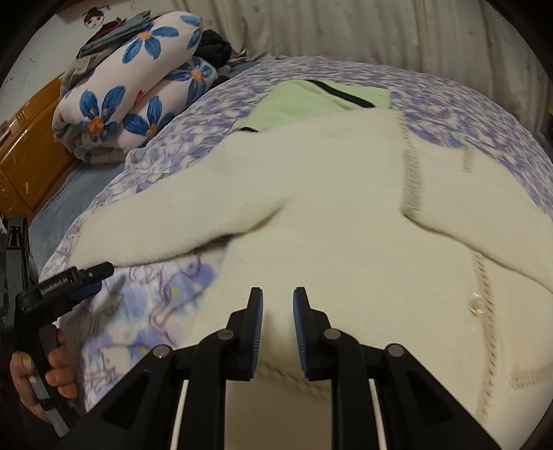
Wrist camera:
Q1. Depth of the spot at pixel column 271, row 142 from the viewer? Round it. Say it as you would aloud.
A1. Twenty-nine centimetres.

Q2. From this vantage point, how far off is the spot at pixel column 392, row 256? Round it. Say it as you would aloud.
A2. Nineteen centimetres.

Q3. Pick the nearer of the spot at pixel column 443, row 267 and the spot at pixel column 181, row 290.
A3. The spot at pixel column 443, row 267.

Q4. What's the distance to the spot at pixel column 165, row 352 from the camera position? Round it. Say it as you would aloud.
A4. Seven centimetres.

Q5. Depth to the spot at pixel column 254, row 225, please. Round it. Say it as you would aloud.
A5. Twenty-three centimetres.

